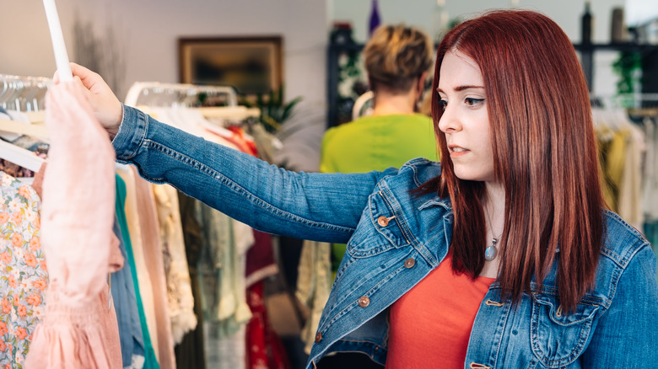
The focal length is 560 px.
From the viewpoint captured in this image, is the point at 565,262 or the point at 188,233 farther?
the point at 188,233

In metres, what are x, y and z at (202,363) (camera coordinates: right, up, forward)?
(-0.48, -0.68, 2.15)

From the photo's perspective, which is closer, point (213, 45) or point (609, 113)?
point (609, 113)

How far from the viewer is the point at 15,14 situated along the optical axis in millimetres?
1799

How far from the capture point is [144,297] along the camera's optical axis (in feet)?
5.21

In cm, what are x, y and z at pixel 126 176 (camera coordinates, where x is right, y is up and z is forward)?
(-56, 2, 155)

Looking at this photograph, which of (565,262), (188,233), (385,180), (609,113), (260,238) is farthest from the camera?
(609,113)

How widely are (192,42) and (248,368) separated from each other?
2.82 metres

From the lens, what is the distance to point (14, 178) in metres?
1.13

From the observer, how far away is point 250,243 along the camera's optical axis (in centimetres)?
235

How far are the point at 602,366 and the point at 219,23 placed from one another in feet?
13.9

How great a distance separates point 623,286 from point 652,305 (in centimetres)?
6

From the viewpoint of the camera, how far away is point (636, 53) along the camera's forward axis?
487 cm

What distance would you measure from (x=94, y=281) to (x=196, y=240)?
143cm

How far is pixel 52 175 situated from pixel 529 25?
0.86 meters

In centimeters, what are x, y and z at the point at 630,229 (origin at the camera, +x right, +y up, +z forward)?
(58, -9, 108)

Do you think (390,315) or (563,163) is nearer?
(563,163)

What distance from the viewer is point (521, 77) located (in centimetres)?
103

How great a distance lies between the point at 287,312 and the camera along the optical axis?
422 cm

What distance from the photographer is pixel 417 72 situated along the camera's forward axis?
2.21 meters

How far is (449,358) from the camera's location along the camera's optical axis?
111cm

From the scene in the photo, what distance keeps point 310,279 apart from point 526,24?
76.1 inches

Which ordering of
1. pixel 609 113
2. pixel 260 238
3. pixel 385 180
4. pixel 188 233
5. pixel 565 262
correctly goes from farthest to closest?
pixel 609 113
pixel 260 238
pixel 188 233
pixel 385 180
pixel 565 262
